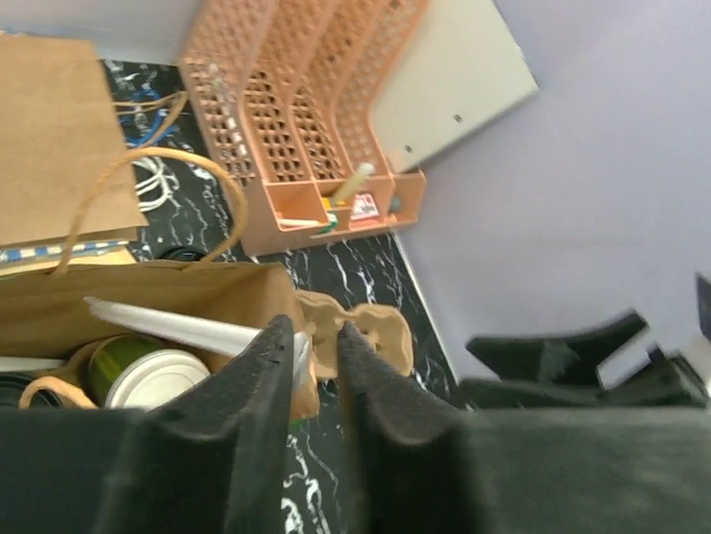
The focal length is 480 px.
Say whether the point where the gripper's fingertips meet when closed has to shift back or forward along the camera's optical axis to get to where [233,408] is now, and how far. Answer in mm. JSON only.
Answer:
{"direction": "back", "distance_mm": 71}

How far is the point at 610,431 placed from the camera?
0.111ft

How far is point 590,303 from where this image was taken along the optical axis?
69.5 cm

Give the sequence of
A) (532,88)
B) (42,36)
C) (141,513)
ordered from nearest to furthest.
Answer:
(141,513)
(42,36)
(532,88)

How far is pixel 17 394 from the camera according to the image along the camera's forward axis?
30.0 centimetres

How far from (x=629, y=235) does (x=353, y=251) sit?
1.243 feet

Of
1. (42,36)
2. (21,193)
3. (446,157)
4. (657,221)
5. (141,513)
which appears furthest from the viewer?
(446,157)

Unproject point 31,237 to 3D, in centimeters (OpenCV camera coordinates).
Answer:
(-30.4, -2.8, 42.7)

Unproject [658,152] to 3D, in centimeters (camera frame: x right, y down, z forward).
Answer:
(36.6, -13.8, 60.6)

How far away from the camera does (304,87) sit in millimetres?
830

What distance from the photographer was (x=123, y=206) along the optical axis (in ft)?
1.59

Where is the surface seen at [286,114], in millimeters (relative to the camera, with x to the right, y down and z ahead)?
(-112, -245, 767)

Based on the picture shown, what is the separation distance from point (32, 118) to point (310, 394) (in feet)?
1.39

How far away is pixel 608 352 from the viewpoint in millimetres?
357

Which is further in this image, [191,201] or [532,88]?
[532,88]

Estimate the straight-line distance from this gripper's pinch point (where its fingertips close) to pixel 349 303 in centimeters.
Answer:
57.6

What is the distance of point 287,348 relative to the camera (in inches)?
4.61

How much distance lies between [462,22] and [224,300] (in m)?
0.57

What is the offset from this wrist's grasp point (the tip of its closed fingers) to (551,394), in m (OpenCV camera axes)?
(0.129, 0.056, 0.144)

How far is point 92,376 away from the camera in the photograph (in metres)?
0.36

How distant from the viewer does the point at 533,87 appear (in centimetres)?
66.1

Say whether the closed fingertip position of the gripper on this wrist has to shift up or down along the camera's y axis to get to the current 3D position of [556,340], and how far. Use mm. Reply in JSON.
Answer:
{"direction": "down", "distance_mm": 35}

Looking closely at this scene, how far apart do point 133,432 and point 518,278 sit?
774mm

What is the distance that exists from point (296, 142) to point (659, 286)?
0.54 m

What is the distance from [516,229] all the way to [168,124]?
52.2cm

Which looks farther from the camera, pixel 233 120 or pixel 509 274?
pixel 509 274
